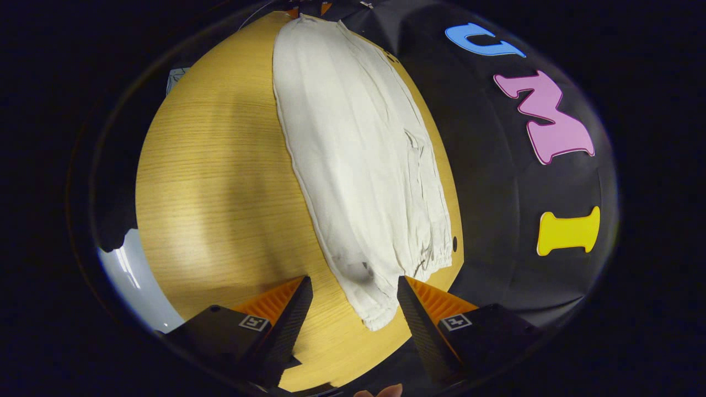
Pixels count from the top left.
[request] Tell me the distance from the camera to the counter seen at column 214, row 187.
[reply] 0.101 m
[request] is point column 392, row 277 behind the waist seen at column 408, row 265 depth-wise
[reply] no
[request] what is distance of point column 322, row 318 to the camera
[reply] 0.147 m
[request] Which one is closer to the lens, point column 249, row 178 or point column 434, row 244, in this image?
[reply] point column 249, row 178
